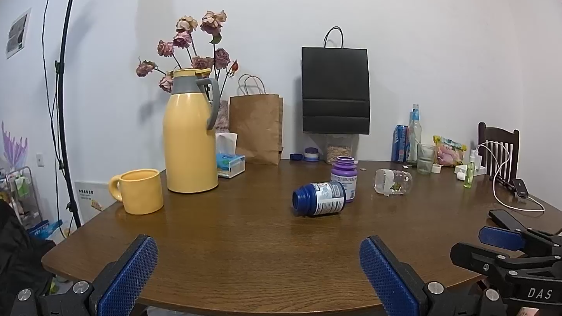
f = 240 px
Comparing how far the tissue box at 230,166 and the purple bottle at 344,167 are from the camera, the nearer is the purple bottle.
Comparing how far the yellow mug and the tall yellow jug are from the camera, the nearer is the yellow mug.
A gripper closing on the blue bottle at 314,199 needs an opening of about 0.062 meters.
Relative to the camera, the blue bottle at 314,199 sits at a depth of 0.436 meters.
